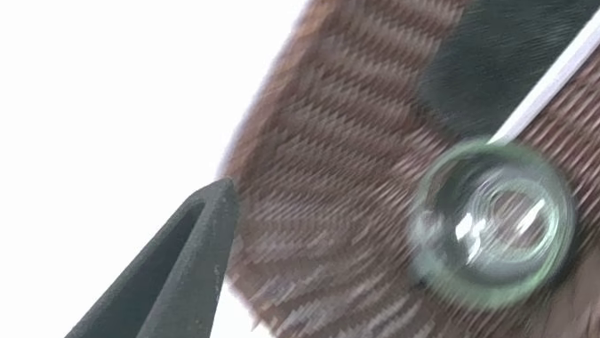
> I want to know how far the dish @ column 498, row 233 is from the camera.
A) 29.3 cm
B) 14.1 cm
A
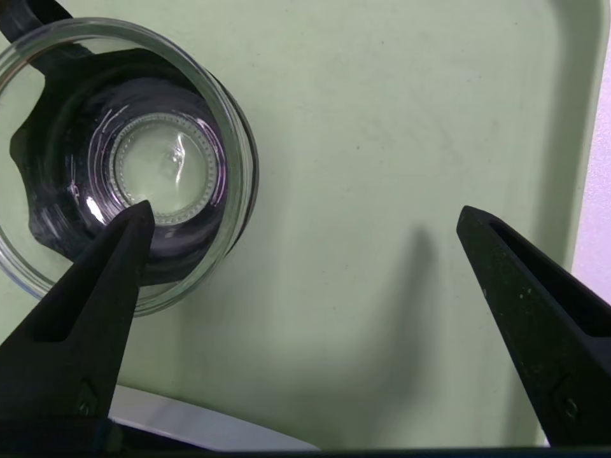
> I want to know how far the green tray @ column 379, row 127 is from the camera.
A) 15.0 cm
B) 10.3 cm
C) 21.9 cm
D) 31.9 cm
A
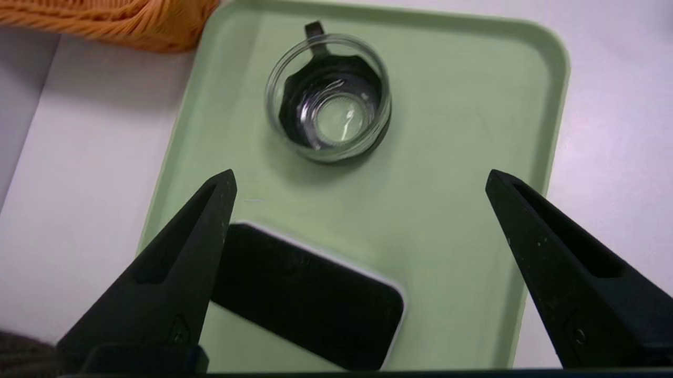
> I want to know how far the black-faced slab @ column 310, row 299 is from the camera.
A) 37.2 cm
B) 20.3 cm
B
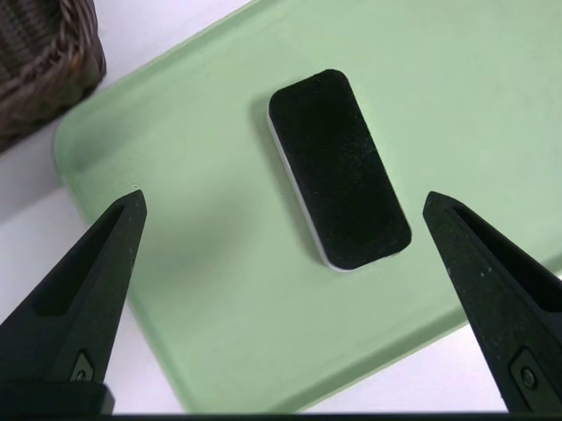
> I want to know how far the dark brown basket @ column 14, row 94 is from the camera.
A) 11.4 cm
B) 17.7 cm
B
